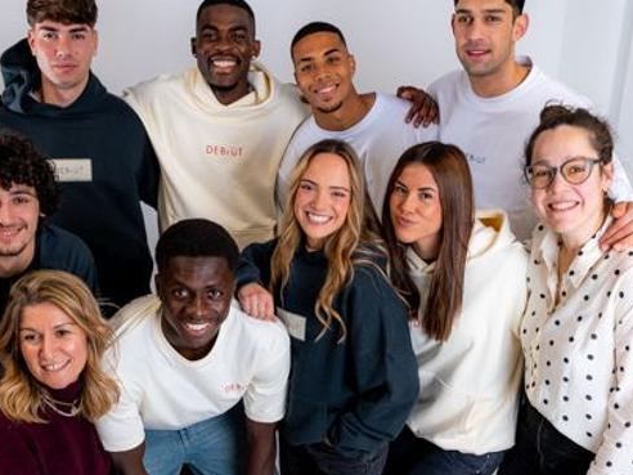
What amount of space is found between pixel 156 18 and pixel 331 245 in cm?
158

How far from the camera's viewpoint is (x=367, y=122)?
235cm

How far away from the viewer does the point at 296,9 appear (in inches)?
118

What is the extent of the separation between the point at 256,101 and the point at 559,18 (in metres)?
1.51

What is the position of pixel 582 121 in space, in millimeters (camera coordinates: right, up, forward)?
(627, 273, 1734)

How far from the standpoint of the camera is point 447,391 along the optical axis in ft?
6.45

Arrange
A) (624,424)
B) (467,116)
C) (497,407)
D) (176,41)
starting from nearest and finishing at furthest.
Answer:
(624,424)
(497,407)
(467,116)
(176,41)

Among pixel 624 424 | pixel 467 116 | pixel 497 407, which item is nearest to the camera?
pixel 624 424

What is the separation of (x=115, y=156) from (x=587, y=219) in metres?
1.43

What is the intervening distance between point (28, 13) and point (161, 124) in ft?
1.72

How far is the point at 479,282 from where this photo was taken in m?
1.89

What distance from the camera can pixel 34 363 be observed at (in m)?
1.66

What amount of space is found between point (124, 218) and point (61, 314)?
2.50 ft

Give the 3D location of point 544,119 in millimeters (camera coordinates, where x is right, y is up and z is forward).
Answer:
(572, 297, 1837)

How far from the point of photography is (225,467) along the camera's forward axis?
2.14 m

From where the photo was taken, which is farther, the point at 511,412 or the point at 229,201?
the point at 229,201

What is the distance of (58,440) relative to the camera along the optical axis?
1680mm

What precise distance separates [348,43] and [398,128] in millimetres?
870

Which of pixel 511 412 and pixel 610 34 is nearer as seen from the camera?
pixel 511 412

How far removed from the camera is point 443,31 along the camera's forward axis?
311cm

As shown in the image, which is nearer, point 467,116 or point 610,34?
point 467,116

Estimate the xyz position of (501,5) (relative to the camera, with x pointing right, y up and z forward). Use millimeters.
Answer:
(564, 708, 2241)

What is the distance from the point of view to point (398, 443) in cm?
217
